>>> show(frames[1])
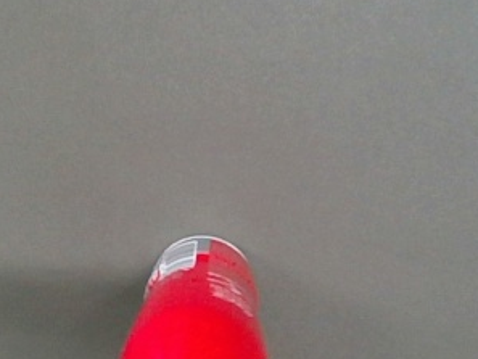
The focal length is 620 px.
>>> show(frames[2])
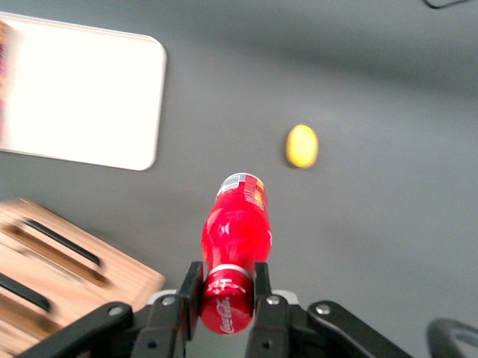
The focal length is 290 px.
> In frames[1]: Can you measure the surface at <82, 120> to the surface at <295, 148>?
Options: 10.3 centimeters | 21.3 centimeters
10.3 centimeters
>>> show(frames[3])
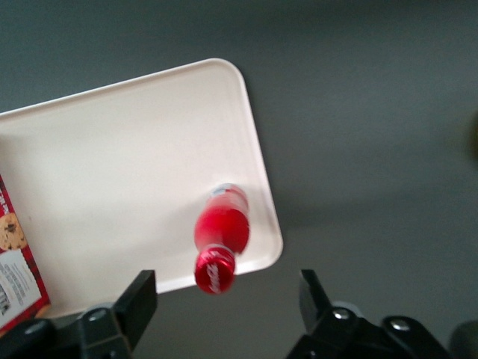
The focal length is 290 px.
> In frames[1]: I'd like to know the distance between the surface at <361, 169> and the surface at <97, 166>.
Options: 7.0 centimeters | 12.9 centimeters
12.9 centimeters
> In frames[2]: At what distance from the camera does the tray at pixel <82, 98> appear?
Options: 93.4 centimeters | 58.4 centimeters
58.4 centimeters
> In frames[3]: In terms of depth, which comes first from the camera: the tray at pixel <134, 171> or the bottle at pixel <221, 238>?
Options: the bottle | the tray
the bottle
